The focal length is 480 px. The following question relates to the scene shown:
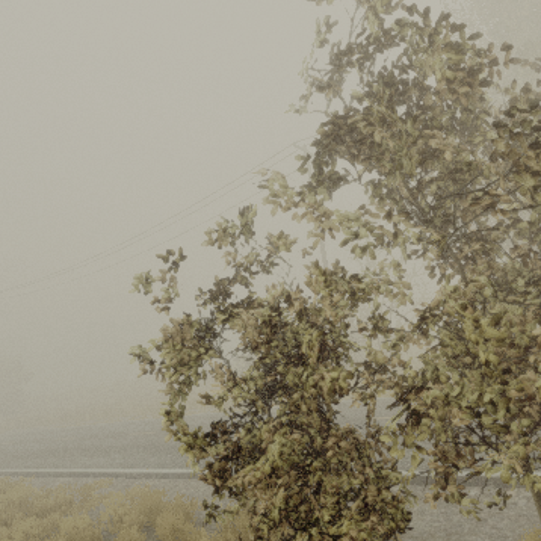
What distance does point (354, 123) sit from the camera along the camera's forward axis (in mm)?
4255

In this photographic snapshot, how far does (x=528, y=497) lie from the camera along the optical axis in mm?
6367

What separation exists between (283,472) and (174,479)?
770 cm

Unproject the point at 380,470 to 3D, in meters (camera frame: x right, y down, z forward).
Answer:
(0.97, 1.78, 4.12)

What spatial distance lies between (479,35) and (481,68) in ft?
1.30

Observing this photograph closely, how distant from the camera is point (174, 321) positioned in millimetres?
4121

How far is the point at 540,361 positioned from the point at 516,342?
1.29ft

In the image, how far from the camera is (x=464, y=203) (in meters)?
4.70

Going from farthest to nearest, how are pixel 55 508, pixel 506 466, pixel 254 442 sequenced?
pixel 55 508, pixel 254 442, pixel 506 466

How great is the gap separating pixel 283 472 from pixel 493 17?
18.0m

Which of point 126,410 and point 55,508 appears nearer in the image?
point 55,508

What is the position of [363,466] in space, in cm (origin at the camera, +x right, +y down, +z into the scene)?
(82, 174, 413)

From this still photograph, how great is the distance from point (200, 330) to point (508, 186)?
314 centimetres

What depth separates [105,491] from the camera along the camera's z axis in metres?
11.2

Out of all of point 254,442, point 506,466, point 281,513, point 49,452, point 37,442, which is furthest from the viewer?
point 37,442

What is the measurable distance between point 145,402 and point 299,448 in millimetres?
29246

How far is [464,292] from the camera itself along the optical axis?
13.0 ft

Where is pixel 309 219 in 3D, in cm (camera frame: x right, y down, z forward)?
(33, -42, 419)

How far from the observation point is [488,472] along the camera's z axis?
3.75m

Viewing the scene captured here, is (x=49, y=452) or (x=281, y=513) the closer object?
(x=281, y=513)

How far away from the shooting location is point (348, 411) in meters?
13.9
